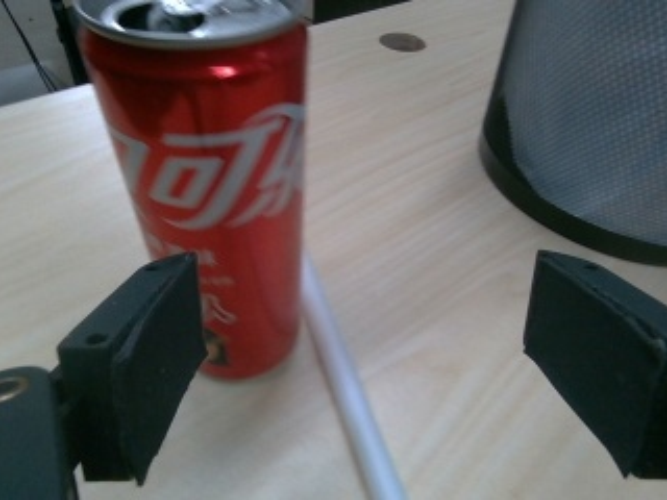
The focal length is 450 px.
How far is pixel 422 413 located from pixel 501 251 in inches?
4.59

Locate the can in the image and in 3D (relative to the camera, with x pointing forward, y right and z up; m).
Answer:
[207, 178], at (0.119, -0.034, 0.019)

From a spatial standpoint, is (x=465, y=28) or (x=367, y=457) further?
(x=465, y=28)

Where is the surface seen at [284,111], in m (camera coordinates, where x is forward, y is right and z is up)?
(0.119, -0.013, 0.037)

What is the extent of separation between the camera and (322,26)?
1.604ft

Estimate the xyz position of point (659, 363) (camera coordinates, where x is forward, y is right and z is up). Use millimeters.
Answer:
(66, 47, -16)

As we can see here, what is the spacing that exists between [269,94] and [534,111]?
0.210 meters

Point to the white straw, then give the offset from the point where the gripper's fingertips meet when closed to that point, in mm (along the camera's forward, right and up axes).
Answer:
[349, 401], offset (80, 0, -57)

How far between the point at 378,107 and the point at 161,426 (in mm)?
339

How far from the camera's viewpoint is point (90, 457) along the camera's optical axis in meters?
0.065

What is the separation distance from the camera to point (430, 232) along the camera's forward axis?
273mm

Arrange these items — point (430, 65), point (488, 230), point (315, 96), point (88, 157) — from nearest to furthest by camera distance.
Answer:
point (488, 230) < point (88, 157) < point (315, 96) < point (430, 65)

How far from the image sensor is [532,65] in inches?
10.30

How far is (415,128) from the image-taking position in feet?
1.166

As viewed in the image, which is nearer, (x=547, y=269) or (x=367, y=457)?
(x=547, y=269)

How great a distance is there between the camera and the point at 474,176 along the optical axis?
1.036 ft

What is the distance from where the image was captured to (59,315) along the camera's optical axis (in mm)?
214

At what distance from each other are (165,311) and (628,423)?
0.078 meters

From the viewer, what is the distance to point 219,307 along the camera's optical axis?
15.7 cm
